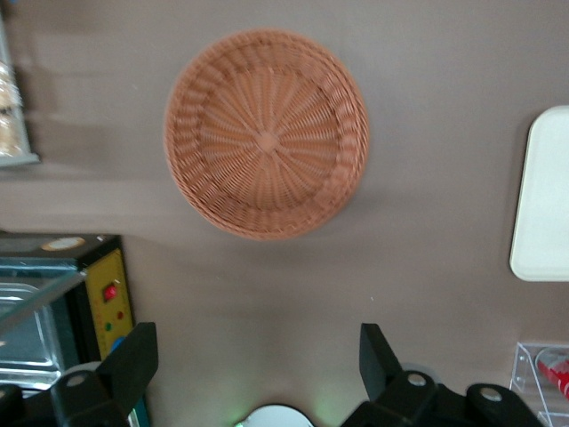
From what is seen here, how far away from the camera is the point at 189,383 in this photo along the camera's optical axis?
2.278 feet

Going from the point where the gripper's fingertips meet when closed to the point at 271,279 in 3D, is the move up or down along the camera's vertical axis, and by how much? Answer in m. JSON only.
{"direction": "down", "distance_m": 0.056}

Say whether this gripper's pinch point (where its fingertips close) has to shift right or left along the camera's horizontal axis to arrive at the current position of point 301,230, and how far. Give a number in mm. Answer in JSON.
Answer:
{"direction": "right", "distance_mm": 34}

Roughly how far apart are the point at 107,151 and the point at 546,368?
0.81 m

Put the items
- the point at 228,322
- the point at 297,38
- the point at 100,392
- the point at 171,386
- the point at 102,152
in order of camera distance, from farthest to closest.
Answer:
the point at 171,386 > the point at 228,322 > the point at 102,152 > the point at 297,38 > the point at 100,392

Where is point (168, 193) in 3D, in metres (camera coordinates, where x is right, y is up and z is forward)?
(-0.202, 0.042, 0.586)

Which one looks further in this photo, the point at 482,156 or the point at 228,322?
the point at 228,322

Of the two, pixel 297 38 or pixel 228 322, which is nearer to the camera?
pixel 297 38

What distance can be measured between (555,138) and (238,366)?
0.65m

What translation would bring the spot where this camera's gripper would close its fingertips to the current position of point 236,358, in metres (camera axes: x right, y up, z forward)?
(-0.084, -0.218, 0.501)

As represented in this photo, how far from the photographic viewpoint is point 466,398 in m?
0.10

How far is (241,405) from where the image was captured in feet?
2.28

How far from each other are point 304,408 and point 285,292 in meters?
0.26

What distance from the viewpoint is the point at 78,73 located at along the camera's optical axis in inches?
21.53

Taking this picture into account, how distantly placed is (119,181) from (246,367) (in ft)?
1.38

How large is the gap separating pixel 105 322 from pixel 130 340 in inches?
20.21

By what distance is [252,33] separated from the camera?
17.79 inches

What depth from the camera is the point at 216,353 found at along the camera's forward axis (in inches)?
26.24

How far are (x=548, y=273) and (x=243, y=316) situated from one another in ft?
1.70

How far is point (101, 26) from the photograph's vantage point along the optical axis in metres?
0.52

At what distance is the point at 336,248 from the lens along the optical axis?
22.86 inches

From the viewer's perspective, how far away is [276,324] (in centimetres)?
63.4

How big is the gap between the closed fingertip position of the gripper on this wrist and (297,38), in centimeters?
40.5

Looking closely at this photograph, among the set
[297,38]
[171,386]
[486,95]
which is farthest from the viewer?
[171,386]

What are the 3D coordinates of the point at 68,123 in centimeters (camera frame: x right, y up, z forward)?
(-36.4, 15.8, 57.2)

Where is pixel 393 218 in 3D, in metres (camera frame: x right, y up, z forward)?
(0.172, 0.000, 0.556)

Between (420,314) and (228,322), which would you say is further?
(228,322)
